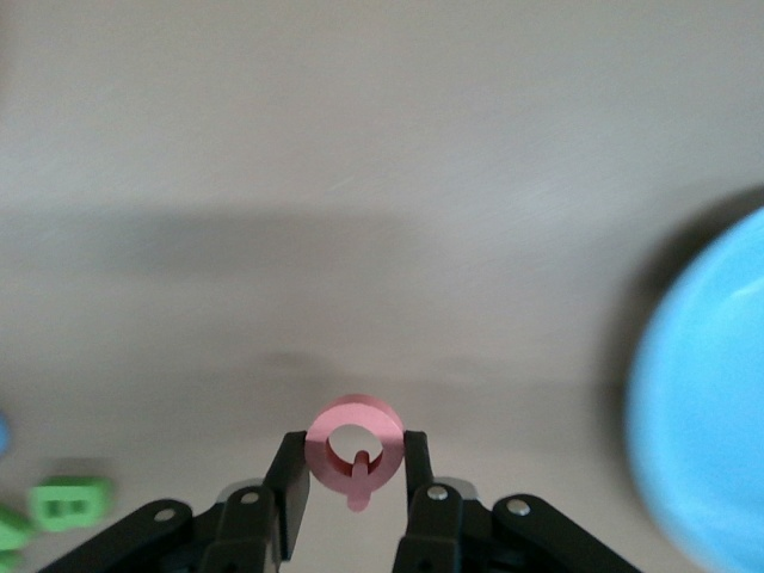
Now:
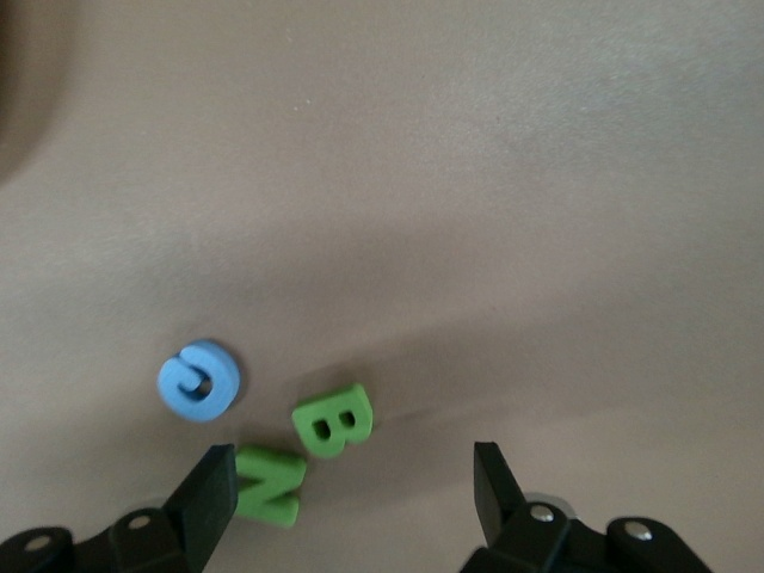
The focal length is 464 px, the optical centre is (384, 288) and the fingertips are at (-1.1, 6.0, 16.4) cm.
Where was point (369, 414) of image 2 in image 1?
[100, 507]
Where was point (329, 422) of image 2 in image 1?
[61, 504]
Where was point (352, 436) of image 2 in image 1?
[77, 520]
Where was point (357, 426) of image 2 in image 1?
[85, 514]
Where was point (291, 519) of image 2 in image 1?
out of view
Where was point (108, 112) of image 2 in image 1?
out of view
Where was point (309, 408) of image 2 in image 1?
[49, 489]
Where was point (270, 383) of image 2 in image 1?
[27, 455]
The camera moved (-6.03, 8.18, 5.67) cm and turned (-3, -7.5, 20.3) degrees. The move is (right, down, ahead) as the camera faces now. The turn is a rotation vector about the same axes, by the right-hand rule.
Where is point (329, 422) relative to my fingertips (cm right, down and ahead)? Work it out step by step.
Match in image 1: (61, 504)
Lens distortion: small
With the camera's turn undone = (61, 504) rotated by (3, 7.5, -20.3) degrees = (229, 542)
Parallax in y = 542 - 422 = 120 px
Pixels from centre = 542 - 288 = 254 px
Depth = (focal length * move down - pixels from centre * move ahead) / parallax = (464 * 8.18 - 254 * 5.67) / 120 = (3795.52 - 1440.18) / 120 = 2355.34 / 120 = 19.6 cm
Right of the camera = (x - centre x) * depth / focal length = (329 - 384) * 19.6 / 464 = -2.3 cm
Down from the camera = (y - centre y) * depth / focal length = (422 - 288) * 19.6 / 464 = 5.7 cm
Offset = (right, down, depth) - fingertips = (-2.3, 5.7, 19.6) - (-1.1, 6.0, 16.4) = (-1.2, -0.3, 3.2) cm
If I closed now, would that point be between the fingertips? no
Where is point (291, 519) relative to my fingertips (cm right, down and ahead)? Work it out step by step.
Match in image 1: out of view, so can't triangulate
Depth ≈ 20.0 cm
Right of the camera ≈ -4.1 cm
Down from the camera ≈ 10.1 cm
Offset = (right, down, depth) - fingertips = (-4.1, 10.1, 20.0) - (-1.1, 6.0, 16.4) = (-3.0, 4.1, 3.6) cm
If I closed now, would that point be between the fingertips? no
